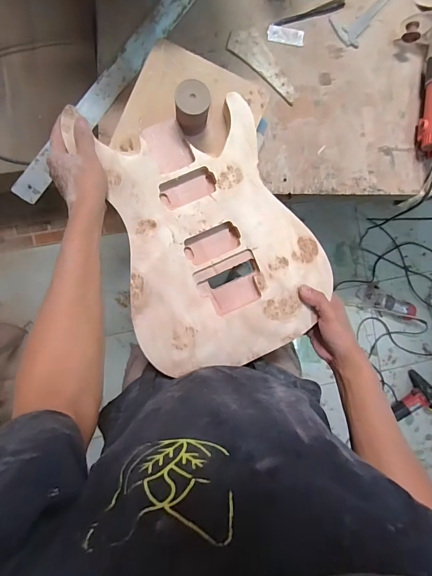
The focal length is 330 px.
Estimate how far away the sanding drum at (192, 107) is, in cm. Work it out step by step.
Endpoints: (192, 79), (192, 136)
True size: about 8.3 cm
Apparent size = 136 - 79 = 57 px
Distance = focal length * true size / apparent size = 330 * 8.3 / 57 = 48.1 cm
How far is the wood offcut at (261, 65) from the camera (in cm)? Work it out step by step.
Endpoints: (229, 36), (295, 95)
True size: about 17.9 cm
Apparent size = sqrt((295 - 229)^2 + (95 - 36)^2) = 89 px
Distance = focal length * true size / apparent size = 330 * 17.9 / 89 = 66.4 cm
